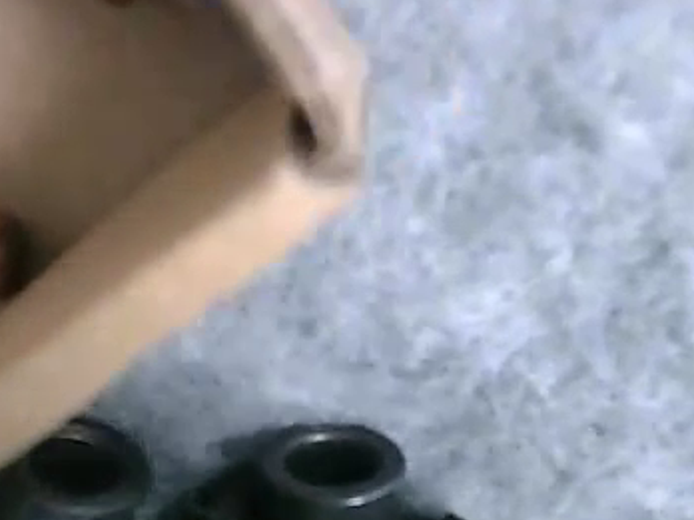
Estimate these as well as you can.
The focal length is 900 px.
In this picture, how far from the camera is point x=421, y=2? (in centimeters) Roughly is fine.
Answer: 10
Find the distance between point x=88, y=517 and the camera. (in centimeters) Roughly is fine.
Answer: 10
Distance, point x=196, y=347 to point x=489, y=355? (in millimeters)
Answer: 36
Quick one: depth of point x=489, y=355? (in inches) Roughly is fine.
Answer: 4
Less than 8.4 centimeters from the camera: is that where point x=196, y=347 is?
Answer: nope
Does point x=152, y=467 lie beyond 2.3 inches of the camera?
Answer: yep
